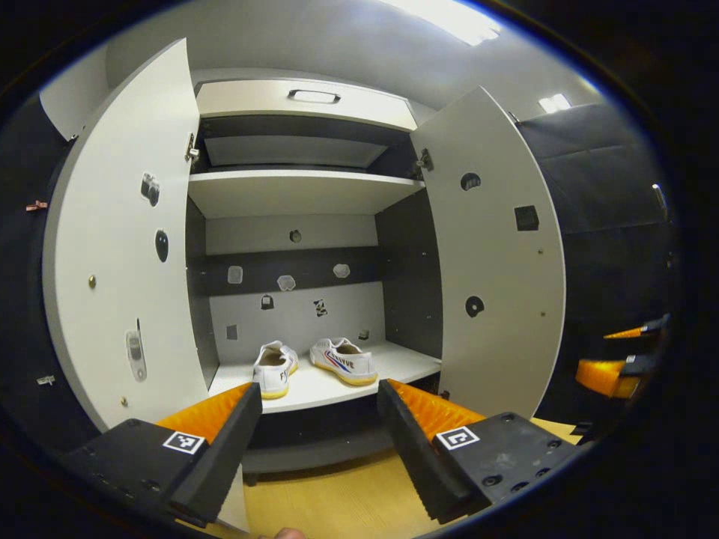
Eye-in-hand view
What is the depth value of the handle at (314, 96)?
About 37.5 centimetres
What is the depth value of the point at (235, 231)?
About 57.7 centimetres
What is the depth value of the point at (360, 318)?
About 68.8 centimetres
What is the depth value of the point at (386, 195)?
About 55.8 centimetres
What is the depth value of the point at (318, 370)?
About 48.9 centimetres
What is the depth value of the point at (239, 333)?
About 54.3 centimetres
